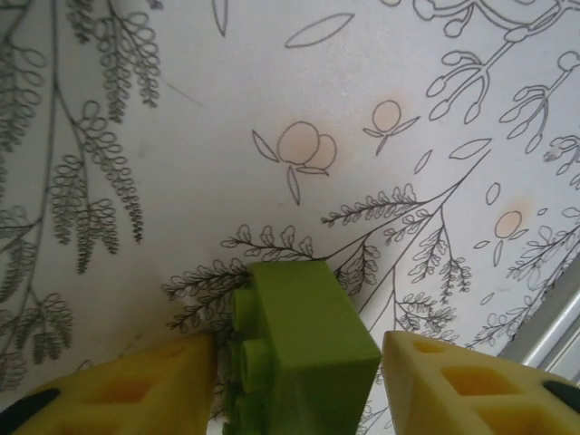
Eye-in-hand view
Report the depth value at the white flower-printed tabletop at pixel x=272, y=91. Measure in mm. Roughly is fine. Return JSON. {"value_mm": 68}
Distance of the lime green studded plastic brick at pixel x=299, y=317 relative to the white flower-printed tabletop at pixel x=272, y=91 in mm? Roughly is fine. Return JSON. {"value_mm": 44}
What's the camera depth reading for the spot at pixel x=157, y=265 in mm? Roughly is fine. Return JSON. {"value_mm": 78}
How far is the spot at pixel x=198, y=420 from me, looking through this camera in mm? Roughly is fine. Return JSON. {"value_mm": 78}
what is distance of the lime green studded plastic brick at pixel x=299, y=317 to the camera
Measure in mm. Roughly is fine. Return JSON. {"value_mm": 69}
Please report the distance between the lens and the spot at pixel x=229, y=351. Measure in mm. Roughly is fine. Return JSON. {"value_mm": 96}
